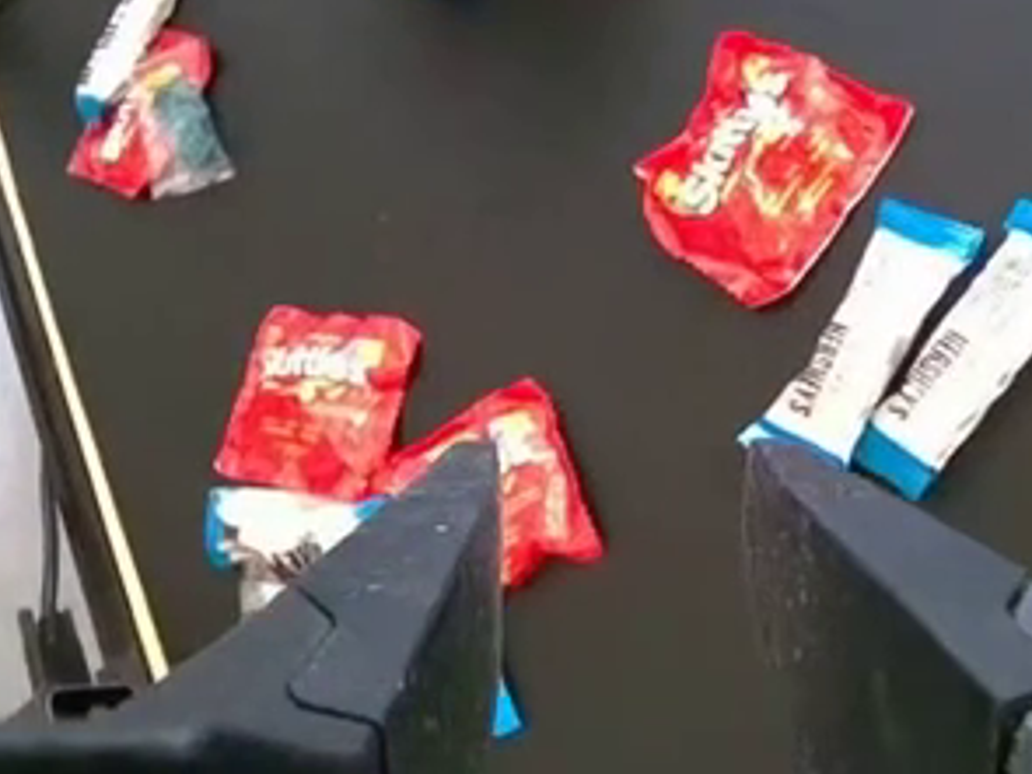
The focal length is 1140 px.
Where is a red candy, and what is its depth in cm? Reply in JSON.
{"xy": [757, 183], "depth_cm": 38.2}
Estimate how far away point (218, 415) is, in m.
0.48
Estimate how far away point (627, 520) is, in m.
0.39
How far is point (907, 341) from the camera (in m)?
0.34
